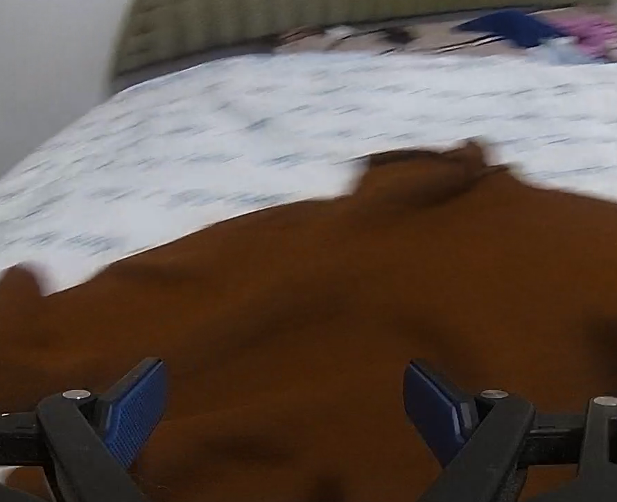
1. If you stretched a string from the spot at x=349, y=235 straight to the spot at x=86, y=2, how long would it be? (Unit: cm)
97 centimeters
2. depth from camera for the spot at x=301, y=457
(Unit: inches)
8 inches
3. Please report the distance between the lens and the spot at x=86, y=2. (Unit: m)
0.96 meters
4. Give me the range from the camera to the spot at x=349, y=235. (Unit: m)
0.33 meters
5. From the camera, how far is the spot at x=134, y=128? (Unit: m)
0.55 meters
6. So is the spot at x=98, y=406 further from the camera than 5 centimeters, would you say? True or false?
true
